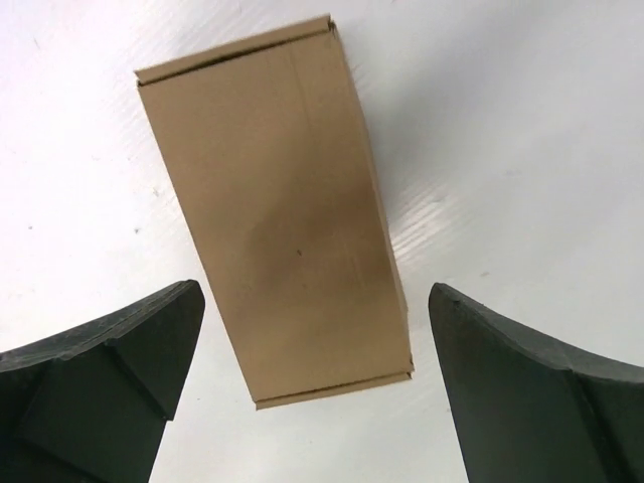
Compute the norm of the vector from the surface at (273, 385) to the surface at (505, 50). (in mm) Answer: Best guess: 221 mm.
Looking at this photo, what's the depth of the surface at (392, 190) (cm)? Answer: I'd estimate 23.3 cm.
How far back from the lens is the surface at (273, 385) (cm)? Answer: 21.9 cm, roughly.
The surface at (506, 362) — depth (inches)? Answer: 3.3 in.
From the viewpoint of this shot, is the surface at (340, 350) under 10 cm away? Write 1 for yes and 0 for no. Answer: 0
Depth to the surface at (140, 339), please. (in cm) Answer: The depth is 10.3 cm.
